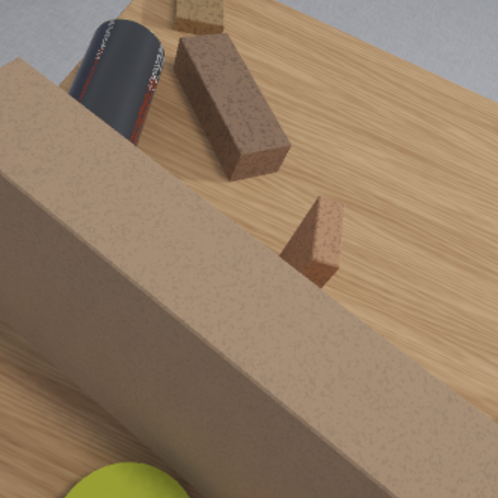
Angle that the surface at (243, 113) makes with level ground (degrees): 0
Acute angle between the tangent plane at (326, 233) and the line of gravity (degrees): 90
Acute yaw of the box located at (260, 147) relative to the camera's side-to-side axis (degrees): 65
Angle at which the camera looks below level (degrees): 55
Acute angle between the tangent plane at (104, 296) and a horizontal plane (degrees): 90
